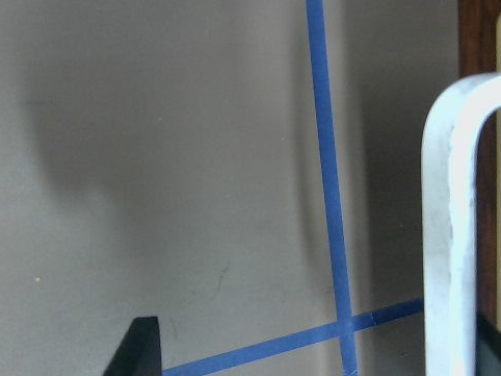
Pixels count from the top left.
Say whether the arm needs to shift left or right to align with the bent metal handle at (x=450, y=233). I'd say right.
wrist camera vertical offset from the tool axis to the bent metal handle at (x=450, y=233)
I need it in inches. Moving 1.5 inches up aligns it.
